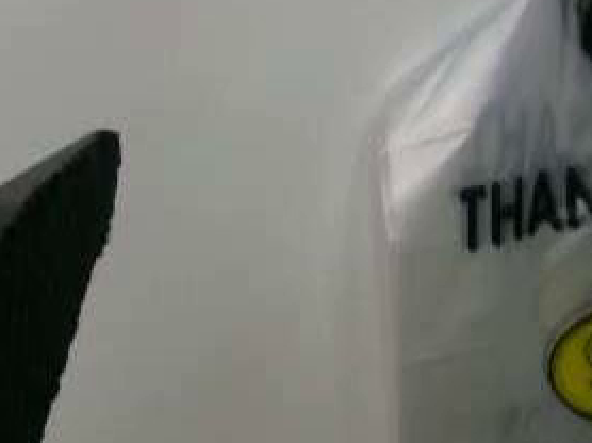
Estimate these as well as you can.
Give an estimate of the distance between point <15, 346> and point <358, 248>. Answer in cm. 34.9cm.
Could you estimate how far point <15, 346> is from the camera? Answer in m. 0.098m.
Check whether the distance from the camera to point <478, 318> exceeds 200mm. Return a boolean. True
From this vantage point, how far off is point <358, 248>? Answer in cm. 43.8cm.
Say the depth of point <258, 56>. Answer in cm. 41.7cm.
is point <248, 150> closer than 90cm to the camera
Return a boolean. True
